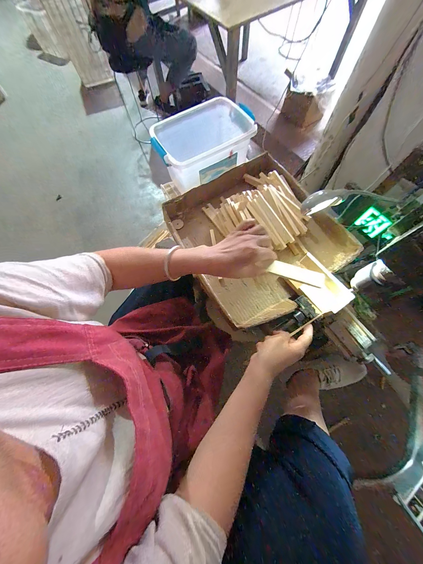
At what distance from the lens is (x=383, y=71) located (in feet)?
1.83

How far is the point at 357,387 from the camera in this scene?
0.99m

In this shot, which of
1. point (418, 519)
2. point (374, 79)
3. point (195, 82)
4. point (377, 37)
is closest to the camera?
point (418, 519)

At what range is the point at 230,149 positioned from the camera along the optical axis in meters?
0.53

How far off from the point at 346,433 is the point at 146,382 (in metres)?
1.08

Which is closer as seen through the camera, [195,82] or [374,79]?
[374,79]

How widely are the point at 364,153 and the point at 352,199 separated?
155mm

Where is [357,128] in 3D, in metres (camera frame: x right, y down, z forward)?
(0.528, -0.556, 0.695)

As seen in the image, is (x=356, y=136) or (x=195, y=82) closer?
(x=356, y=136)

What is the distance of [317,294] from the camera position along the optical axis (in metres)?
0.46

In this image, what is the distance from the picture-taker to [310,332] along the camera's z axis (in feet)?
1.31

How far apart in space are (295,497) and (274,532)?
0.06 meters

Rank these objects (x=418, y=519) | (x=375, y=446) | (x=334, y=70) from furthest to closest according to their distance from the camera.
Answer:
(x=334, y=70) → (x=375, y=446) → (x=418, y=519)

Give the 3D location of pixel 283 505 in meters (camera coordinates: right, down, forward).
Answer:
(0.121, 0.378, 0.324)

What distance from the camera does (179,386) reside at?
45.3 cm

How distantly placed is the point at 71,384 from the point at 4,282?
0.432 ft

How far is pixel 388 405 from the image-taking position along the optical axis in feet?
2.84

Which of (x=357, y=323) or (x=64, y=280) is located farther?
(x=357, y=323)

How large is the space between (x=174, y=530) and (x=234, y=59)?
1.71 meters

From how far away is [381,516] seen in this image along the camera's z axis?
1.606 ft

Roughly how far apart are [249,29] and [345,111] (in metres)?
2.00

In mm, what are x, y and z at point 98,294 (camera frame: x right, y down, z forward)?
(-195, 21, 331)

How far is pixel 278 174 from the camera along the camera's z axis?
1.924 ft
